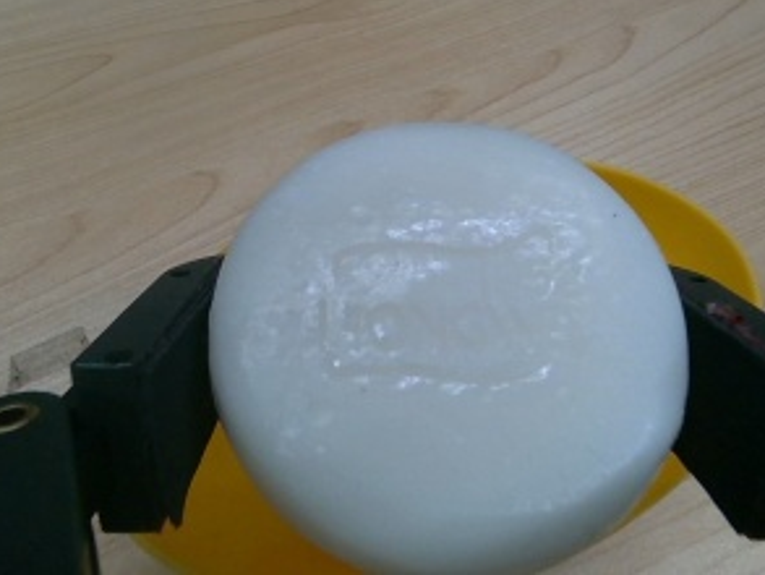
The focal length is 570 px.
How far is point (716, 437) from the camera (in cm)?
7.6
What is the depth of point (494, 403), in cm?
6.7
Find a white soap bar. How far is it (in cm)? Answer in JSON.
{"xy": [452, 359], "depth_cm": 6.9}
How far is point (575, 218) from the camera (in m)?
0.077
